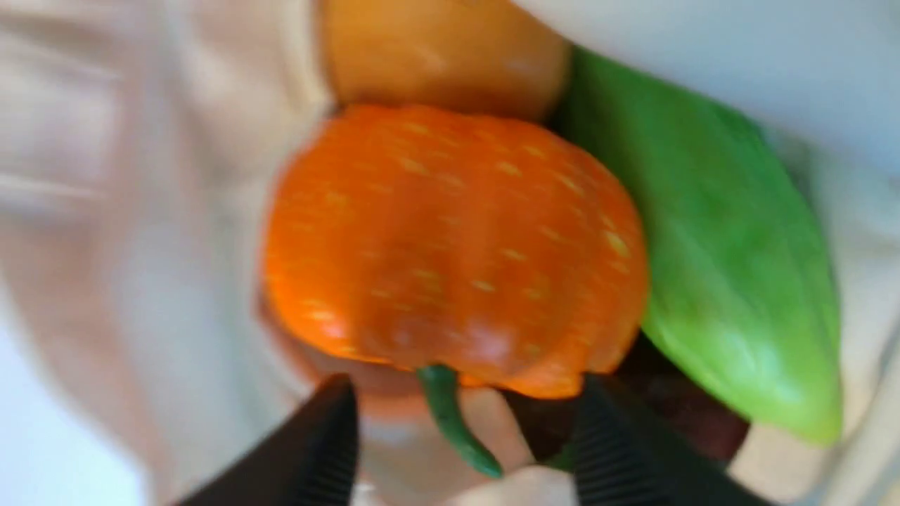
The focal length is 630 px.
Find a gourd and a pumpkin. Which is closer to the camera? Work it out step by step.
Gourd: pixel (717, 281), depth: about 15.1 cm
Pumpkin: pixel (450, 247), depth: about 12.9 cm
Depths: 12.9 < 15.1
Answer: pumpkin
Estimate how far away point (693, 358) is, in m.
0.164
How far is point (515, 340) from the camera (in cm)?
13.0
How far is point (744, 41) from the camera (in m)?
0.130
